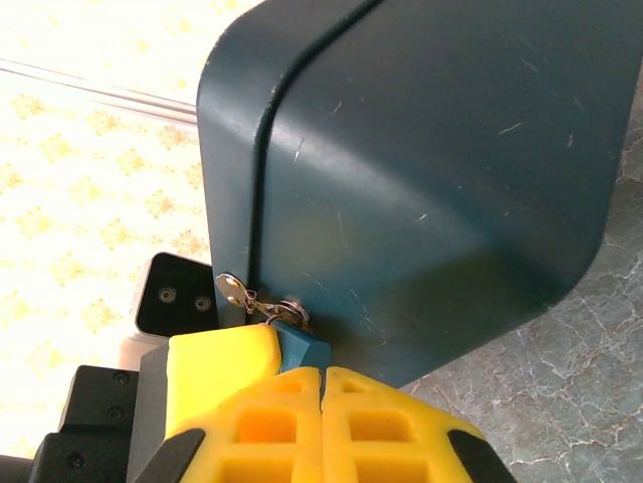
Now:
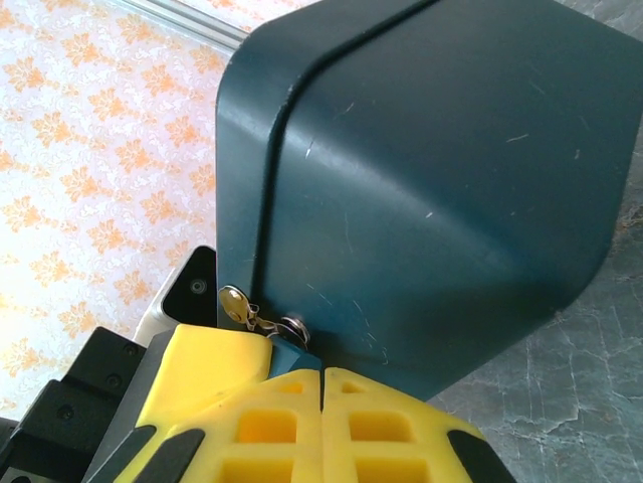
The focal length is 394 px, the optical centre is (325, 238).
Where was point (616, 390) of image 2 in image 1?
hidden
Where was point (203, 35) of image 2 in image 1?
[166, 117]
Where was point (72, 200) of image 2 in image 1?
[61, 286]
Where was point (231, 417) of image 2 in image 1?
on the gripper
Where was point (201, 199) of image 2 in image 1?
hidden
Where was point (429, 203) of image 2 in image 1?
moved
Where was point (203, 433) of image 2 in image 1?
on the gripper
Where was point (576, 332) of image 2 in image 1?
hidden
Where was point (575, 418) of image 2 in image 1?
hidden
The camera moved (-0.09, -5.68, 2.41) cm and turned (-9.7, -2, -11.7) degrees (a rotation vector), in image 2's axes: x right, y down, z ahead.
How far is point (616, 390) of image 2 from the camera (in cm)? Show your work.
Same point in image 1: hidden, so can't triangulate
Depth ≈ 14.4 cm
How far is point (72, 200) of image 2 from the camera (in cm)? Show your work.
Same point in image 1: (61, 286)
Lens distortion: small
Corrected for the turn = (61, 286) rotated by (9.7, 2, 11.7) degrees = (82, 167)
Shift in y = 167 − 200 = -33 px
Pixels from centre = 167 − 238 = -71 px
Depth = (focal length × move down − pixels from centre × move ahead) ÷ shift = (394 × (-5.68) − (-71) × 2.41) ÷ (-33) = (-2237.92 − (-171.11)) ÷ (-33) = -2066.81 ÷ (-33) = 62.6 cm
